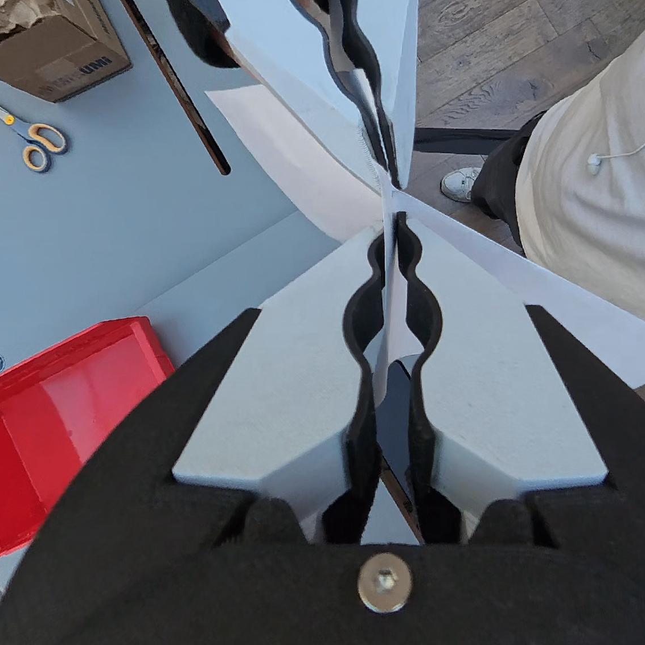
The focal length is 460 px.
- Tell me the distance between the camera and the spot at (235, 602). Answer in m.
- 0.055 meters.
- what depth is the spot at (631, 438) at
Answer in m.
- Around 0.065 meters.
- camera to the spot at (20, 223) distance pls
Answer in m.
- About 0.911 meters.
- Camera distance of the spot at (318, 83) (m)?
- 0.125 meters from the camera.
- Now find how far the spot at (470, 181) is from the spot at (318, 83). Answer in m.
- I get 1.347 meters.
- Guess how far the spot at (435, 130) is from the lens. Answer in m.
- It's 1.423 meters away.
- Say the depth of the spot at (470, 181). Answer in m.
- Depth: 1.328 meters.
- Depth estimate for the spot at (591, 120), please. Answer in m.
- The spot at (591, 120) sits about 0.410 meters away.
